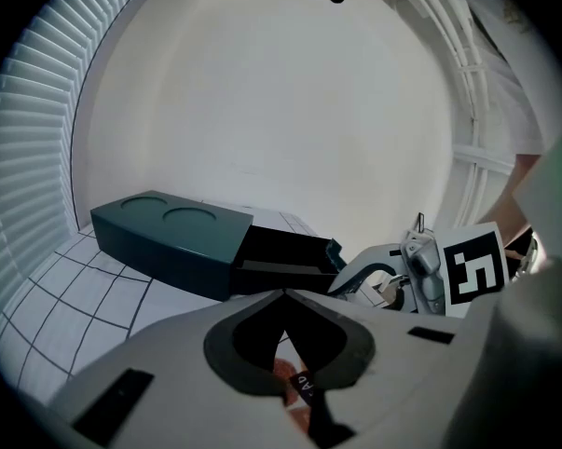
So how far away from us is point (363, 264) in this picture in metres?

~0.16 metres

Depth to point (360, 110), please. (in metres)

~0.51 metres

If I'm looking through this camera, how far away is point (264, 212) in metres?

~0.53 metres

